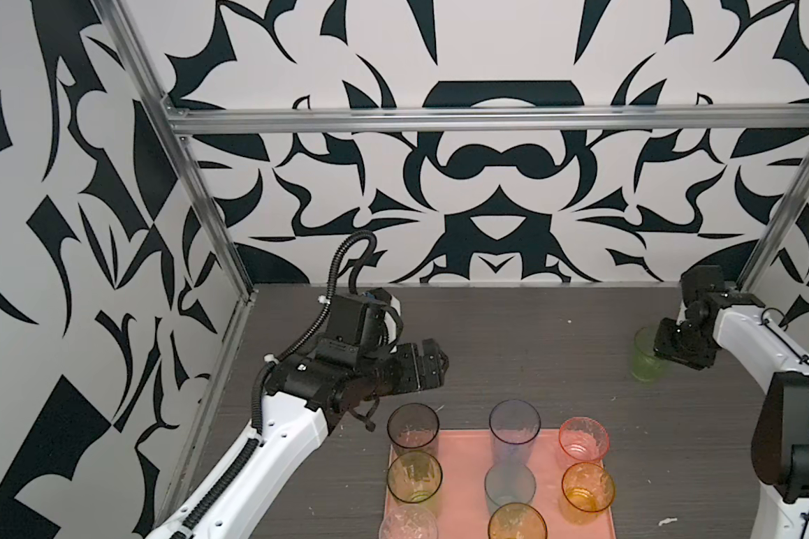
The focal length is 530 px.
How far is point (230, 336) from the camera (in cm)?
122.2
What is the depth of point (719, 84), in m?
0.93
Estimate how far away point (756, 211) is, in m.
1.14
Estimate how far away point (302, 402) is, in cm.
52.5
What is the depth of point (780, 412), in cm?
55.6
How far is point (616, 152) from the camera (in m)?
1.04
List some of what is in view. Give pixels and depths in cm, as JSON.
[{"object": "tall dark grey glass", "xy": [409, 424], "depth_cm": 86.1}, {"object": "teal glass", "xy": [504, 484], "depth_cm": 87.2}, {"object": "tall blue glass", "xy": [513, 424], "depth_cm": 86.0}, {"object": "tall green glass", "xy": [412, 471], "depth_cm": 85.0}]
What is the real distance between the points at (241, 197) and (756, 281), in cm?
117.5
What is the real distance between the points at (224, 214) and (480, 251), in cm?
55.9
